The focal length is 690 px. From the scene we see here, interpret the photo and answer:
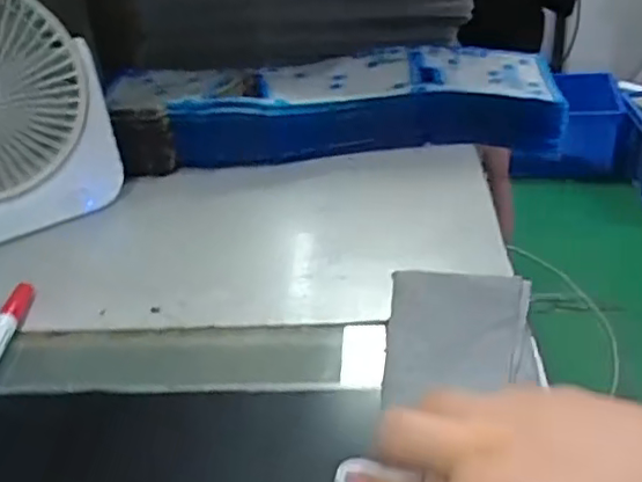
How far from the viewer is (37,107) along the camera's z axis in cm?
54.0

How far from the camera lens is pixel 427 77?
67.4cm

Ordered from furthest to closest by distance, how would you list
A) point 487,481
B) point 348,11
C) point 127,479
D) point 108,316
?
point 348,11 > point 108,316 > point 127,479 > point 487,481

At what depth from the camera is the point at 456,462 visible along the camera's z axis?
10.40 inches

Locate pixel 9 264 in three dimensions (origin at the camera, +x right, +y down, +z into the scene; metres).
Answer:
(-0.243, 0.019, 0.529)

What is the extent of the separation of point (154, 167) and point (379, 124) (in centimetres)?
21.7

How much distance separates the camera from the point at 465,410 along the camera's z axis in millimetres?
280

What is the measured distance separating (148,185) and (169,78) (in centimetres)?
16.5

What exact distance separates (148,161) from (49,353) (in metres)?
0.248

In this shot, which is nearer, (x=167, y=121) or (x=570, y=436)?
(x=570, y=436)

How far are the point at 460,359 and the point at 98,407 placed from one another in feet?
0.683

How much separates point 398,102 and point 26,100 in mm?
328

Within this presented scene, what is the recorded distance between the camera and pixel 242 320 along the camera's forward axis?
447mm

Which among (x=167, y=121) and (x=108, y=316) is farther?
(x=167, y=121)

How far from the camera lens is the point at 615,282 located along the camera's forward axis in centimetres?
190.6

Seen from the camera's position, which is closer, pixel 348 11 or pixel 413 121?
pixel 413 121

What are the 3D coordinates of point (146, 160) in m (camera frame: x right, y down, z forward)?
(-0.162, -0.075, 0.632)

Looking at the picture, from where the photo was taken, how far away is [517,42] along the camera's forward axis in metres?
1.388

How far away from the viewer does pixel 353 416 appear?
0.376 meters

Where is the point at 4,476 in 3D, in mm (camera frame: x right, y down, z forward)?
(-179, 133, 382)

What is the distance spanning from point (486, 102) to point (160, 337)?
1.262ft

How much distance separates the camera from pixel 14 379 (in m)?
0.411

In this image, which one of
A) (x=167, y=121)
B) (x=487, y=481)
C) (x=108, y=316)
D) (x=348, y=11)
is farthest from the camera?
(x=348, y=11)
